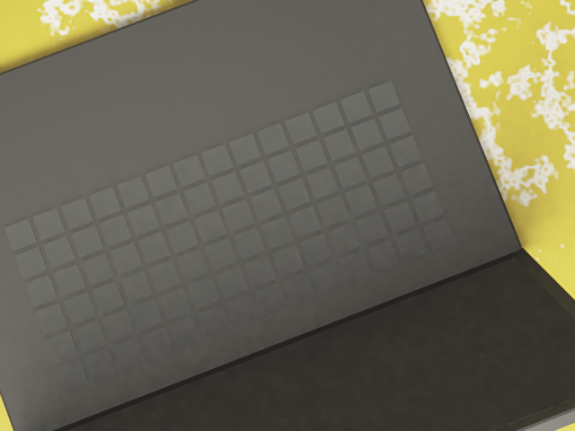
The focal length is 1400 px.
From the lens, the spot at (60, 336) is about 87.7 centimeters away.
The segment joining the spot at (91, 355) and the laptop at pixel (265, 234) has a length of 13.3 centimeters.
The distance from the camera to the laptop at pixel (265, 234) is 88.4 centimeters.
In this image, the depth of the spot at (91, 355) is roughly 87.6 centimeters.
